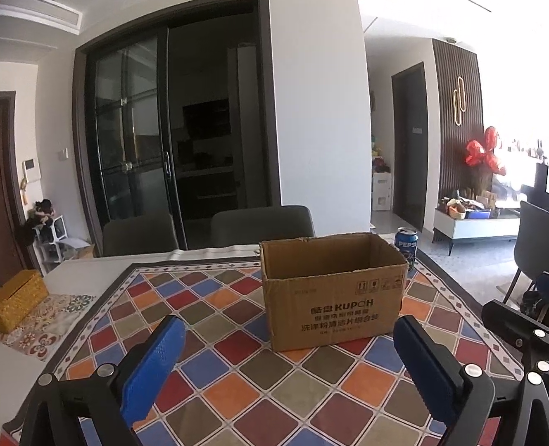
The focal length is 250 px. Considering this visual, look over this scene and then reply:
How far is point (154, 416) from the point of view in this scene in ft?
0.863

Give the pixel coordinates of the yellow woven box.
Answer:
[13, 305]

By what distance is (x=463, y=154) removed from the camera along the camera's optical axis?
83.10 inches

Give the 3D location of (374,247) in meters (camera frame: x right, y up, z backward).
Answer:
(0.201, -0.047, -0.481)

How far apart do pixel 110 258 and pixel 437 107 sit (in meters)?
2.936

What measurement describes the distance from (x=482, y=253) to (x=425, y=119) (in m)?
1.668

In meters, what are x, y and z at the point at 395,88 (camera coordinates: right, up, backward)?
(1.651, 1.942, -2.934)

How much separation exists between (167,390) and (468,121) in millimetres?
3115

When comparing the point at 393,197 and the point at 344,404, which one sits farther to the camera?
the point at 393,197

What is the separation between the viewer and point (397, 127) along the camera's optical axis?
3.152 metres

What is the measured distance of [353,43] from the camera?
127.3 cm

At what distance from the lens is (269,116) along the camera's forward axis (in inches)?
56.23

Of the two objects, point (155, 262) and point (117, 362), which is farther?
point (155, 262)

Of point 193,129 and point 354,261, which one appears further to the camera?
point 193,129

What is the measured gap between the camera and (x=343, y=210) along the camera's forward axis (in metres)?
1.616

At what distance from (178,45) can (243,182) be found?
179.8cm

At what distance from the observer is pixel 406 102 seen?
2.924m

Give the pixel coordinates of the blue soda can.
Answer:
(407, 249)

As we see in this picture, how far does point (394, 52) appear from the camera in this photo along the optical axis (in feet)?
8.468
